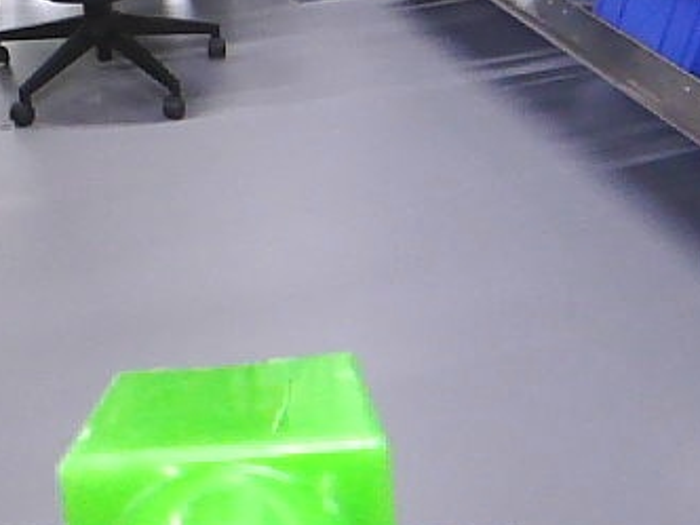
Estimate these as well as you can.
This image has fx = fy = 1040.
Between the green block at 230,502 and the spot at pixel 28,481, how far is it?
About 1.58m apart.
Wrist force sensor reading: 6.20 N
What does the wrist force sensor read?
6.20 N
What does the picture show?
A bright green block sits in the foreground on a grey floor, with a black wheeled chair base at the upper left and a metal rail with something blue at the upper right.
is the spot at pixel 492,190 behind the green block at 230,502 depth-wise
yes
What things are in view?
Green block, chair base with casters, metal rail, blue object, grey floor
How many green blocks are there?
Just one
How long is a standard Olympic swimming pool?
50 metres
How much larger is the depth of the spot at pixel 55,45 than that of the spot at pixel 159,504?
Depth difference is 2.78m.
